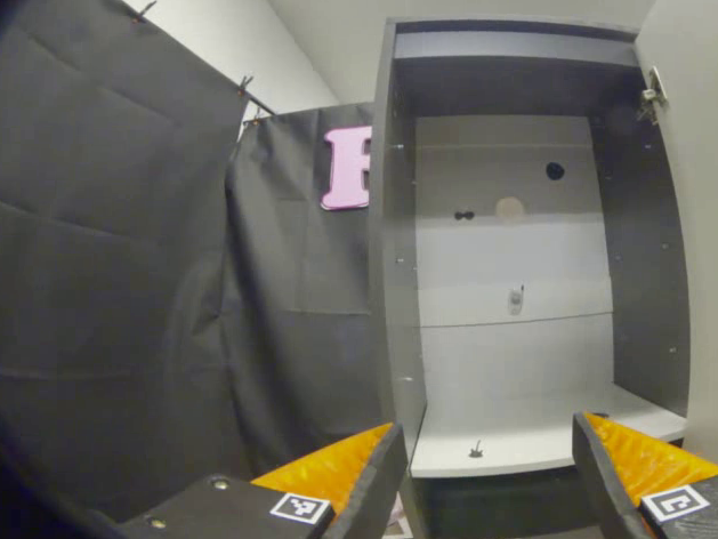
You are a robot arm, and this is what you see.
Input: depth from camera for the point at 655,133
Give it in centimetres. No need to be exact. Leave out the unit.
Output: 35
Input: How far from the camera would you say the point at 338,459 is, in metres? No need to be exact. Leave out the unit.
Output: 0.12
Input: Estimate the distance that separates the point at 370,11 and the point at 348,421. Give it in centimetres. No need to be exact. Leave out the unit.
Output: 283
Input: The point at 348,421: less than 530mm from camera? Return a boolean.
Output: false
